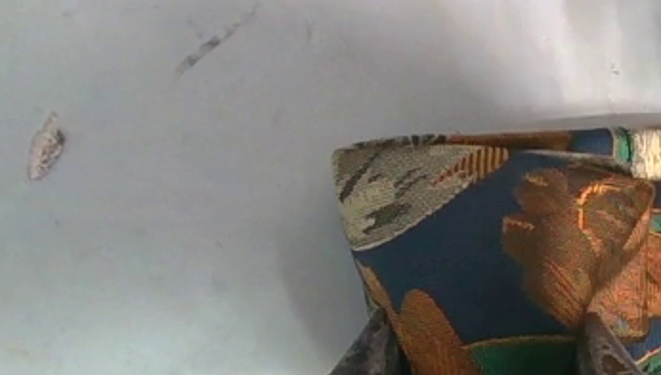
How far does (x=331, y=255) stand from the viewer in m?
0.16

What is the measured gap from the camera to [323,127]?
0.16 m

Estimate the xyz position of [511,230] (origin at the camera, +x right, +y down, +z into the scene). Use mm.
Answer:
(26, 6, 114)

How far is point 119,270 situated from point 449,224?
0.205 feet

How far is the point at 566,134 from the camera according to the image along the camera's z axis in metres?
0.18

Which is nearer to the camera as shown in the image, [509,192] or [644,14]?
[509,192]

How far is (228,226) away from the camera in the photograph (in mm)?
156

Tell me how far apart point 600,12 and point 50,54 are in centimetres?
11.5

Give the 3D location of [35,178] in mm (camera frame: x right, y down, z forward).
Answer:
(-46, -1, 144)

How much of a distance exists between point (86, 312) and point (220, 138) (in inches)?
1.45

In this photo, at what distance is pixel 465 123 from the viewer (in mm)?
173

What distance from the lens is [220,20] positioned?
0.502 feet

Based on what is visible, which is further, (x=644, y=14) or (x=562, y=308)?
(x=644, y=14)

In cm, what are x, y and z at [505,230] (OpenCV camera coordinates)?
(2.5, 0.6, 11.4)

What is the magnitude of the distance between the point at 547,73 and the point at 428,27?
0.102ft

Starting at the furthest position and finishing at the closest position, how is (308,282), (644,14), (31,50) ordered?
(644,14) → (308,282) → (31,50)

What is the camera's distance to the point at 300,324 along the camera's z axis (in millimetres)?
163

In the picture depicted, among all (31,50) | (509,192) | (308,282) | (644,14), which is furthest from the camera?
(644,14)

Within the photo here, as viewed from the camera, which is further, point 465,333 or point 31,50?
point 31,50

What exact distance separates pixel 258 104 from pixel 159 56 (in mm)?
19

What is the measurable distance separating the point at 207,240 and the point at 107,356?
0.084ft

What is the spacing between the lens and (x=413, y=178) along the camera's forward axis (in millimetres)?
118

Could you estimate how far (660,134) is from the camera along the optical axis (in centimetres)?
18.9
